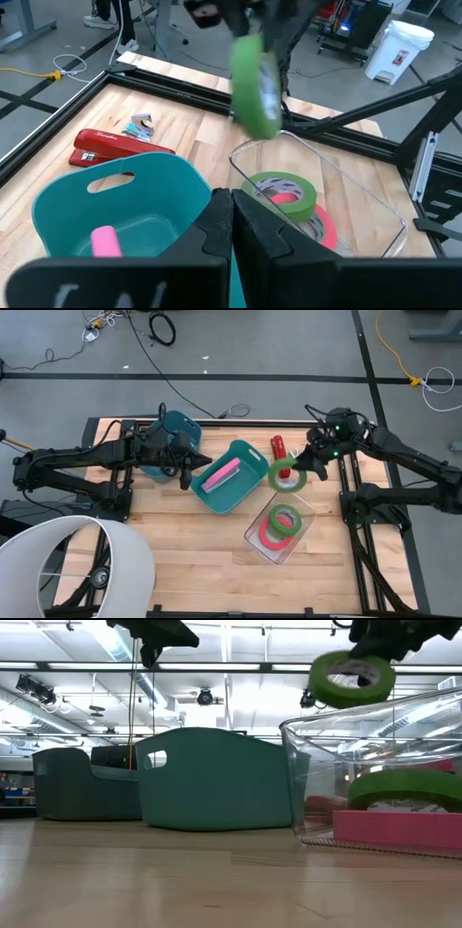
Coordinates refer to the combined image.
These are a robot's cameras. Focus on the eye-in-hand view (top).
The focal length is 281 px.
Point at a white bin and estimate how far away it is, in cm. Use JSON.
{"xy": [399, 49], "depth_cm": 310.5}
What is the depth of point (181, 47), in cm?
295.1
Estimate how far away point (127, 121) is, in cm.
59.1
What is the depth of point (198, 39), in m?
3.195
